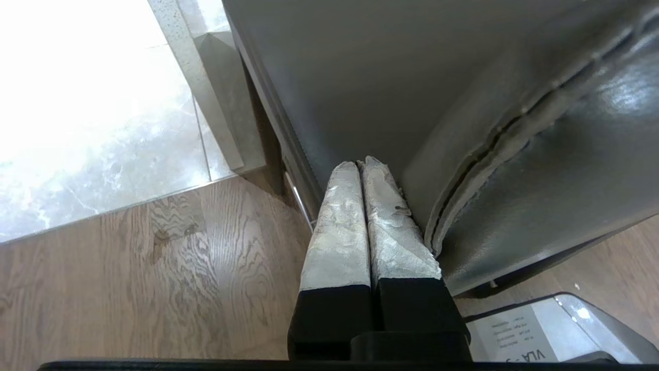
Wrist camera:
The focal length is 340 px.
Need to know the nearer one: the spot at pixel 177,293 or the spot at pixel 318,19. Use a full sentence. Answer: Of the spot at pixel 177,293 and the spot at pixel 318,19, the lower depth value goes to the spot at pixel 318,19.
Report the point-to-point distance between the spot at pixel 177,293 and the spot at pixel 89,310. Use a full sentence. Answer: Measured point to point, the spot at pixel 177,293 and the spot at pixel 89,310 are 0.203 m apart.
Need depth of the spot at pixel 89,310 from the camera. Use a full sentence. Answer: Measured from the camera, the spot at pixel 89,310 is 0.772 m away.
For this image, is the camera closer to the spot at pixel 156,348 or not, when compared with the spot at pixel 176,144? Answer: yes
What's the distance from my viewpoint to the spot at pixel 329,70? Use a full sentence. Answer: From the look of it, the spot at pixel 329,70 is 0.326 m from the camera.
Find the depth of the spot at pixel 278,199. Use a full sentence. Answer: In this image, the depth of the spot at pixel 278,199 is roughly 0.910 m.
